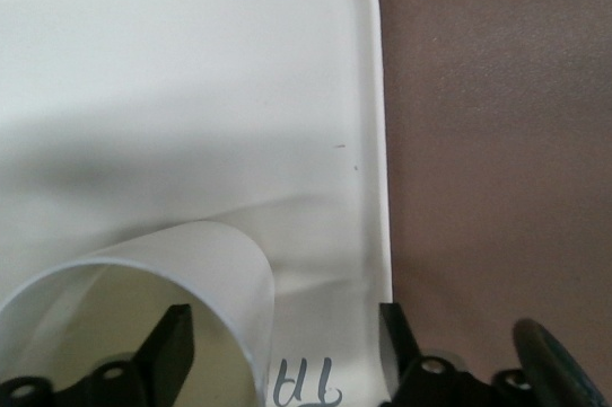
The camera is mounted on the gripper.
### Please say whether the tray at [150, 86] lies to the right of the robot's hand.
no

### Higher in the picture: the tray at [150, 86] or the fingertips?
the tray at [150, 86]

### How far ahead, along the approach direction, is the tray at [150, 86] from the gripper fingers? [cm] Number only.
3.2

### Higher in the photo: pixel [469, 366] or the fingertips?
the fingertips

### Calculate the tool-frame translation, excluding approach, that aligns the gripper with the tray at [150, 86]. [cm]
5.8 to the left / 8.8 up

